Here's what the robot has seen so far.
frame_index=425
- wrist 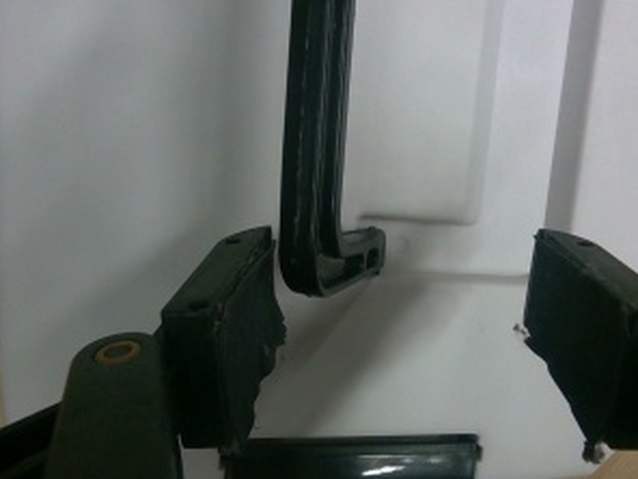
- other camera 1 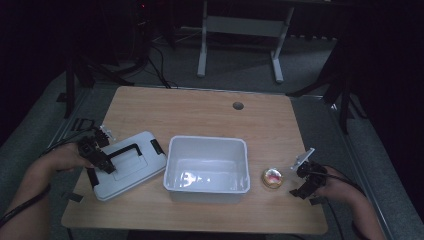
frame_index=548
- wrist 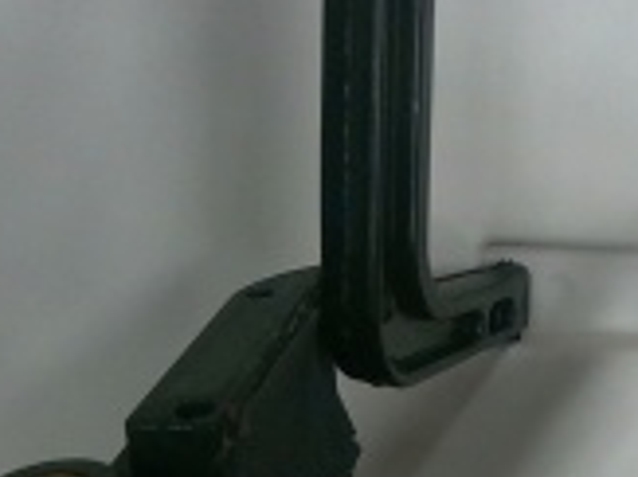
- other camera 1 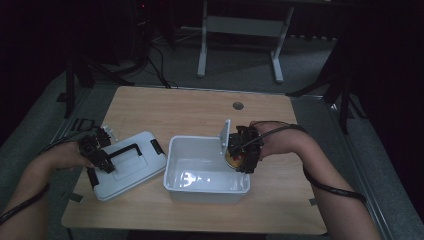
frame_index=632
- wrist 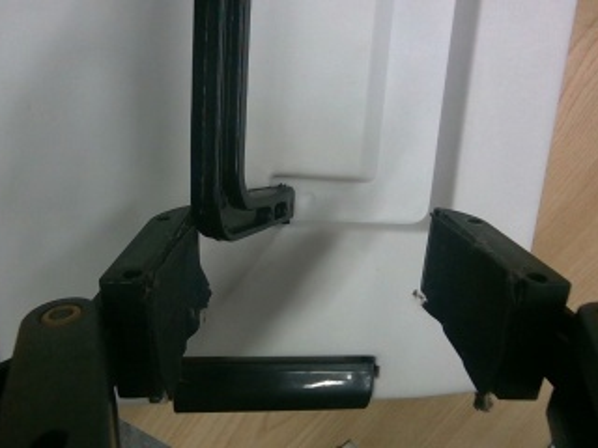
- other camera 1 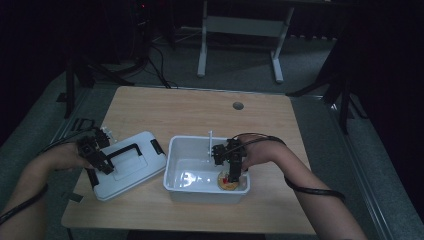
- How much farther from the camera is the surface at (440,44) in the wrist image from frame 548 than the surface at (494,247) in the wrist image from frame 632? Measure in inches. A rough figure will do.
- 2 inches
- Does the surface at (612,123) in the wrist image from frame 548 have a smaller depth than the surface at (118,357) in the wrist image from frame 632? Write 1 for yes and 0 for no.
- 0
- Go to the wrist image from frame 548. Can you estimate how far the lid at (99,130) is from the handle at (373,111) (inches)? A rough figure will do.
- 3 inches
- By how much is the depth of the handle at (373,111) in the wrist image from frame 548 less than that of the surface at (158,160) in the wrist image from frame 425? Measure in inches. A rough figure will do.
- 2 inches
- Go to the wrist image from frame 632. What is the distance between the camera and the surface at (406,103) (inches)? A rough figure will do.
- 5 inches
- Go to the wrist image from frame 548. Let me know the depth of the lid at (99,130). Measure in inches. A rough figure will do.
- 5 inches
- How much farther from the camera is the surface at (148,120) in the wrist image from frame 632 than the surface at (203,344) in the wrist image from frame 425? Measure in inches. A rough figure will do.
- 2 inches
